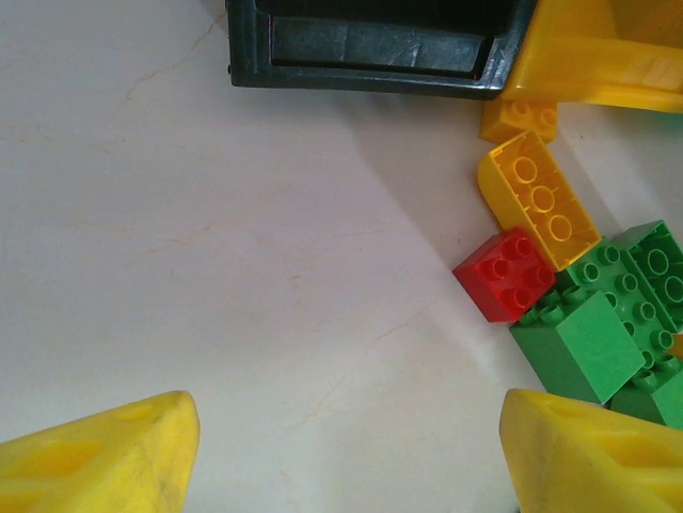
Input: What's the distance from my viewpoint to the red lego at <504, 273>? Measure in inches. Answer in JSON.
Output: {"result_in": 7.2}
Input: does the surface at <469, 253> sit closer to the lens than the black bin at <363, 48> does
Answer in JSON.
Output: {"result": false}
Input: which is nearer, the surface at <603, 451> or the surface at <205, 25>
Answer in JSON.
Output: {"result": "surface at <603, 451>"}
Input: Given the surface at <163, 385> and the surface at <367, 226>, return the one closer to the camera. Answer in JSON.
Output: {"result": "surface at <163, 385>"}
Input: Estimate, in the real 3D scene, the distance from the red lego at <504, 273> to the surface at <127, 156>. Measure in inches. Answer in JSON.
Output: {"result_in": 6.6}
Input: Tell me if the surface at <133, 175> is beyond 3 inches from the camera. Answer in JSON.
Output: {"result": true}
Input: How much distance separates the camera from the surface at <127, 156>? Measure in inches. Answer in JSON.
Output: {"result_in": 6.8}
